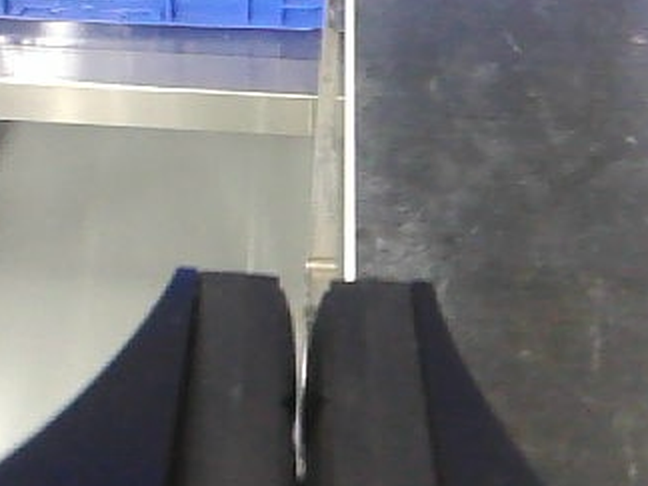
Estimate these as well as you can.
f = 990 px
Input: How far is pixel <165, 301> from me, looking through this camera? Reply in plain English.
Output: In camera coordinates, pixel <165, 301> has a depth of 112 mm.
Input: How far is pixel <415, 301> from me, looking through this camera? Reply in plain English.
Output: In camera coordinates, pixel <415, 301> has a depth of 115 mm.
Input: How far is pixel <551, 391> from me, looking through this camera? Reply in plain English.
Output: In camera coordinates, pixel <551, 391> has a depth of 260 mm.
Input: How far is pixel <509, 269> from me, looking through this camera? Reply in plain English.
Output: In camera coordinates, pixel <509, 269> has a depth of 274 mm.
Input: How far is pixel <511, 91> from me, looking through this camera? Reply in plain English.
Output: In camera coordinates, pixel <511, 91> has a depth of 302 mm.
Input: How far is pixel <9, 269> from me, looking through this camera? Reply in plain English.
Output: In camera coordinates, pixel <9, 269> has a depth of 1148 mm.
